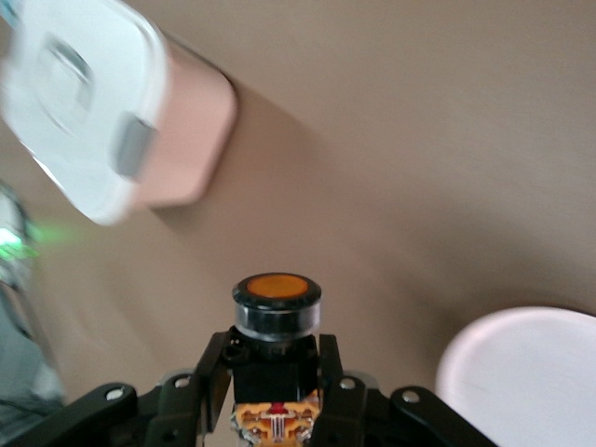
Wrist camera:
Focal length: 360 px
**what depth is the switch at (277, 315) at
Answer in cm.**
Somewhere near 12.8cm.

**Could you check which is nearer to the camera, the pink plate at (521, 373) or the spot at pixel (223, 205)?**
Pretty sure it's the pink plate at (521, 373).

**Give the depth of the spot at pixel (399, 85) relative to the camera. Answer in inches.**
That's 14.9in.

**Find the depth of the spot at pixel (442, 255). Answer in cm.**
36.4cm from the camera.

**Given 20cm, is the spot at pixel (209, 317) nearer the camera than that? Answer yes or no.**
no

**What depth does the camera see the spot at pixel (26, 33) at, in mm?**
Its depth is about 473mm.

